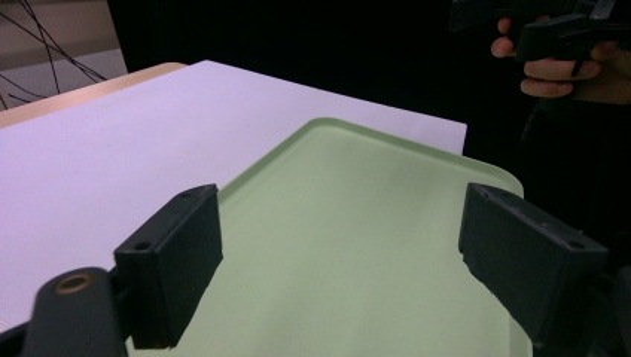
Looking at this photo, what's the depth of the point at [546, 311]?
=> 6.5 cm
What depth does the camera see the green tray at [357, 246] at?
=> 29.4 cm
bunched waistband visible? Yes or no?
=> No
